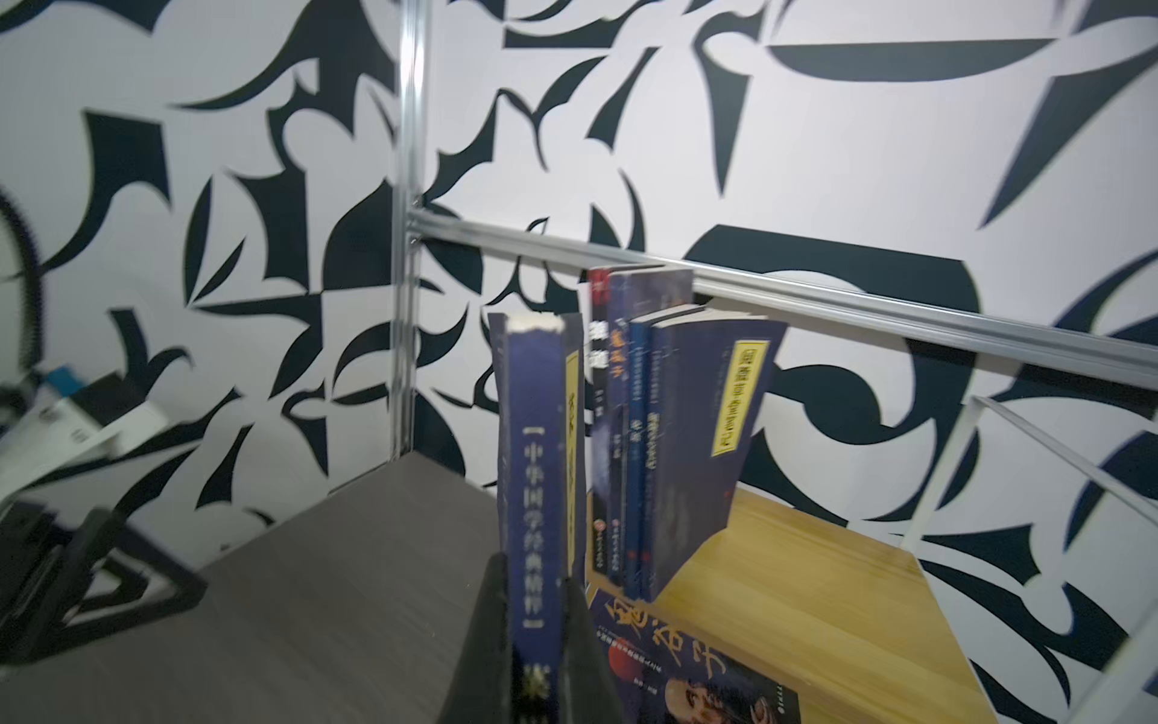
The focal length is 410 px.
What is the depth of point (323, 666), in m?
0.417
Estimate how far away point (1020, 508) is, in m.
0.410
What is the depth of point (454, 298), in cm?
69.1
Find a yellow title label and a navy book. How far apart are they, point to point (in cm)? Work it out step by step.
Yellow title label: pixel (749, 350), depth ~ 30.8 cm
Navy book: pixel (713, 350), depth ~ 28.7 cm
Gap across the image ~ 3.6 cm
Depth gap = 30.8 - 28.7 = 2.1 cm
Straight-line distance = sqrt(gap across the image**2 + depth gap**2) = sqrt(3.6**2 + 2.1**2) = 4.2 cm
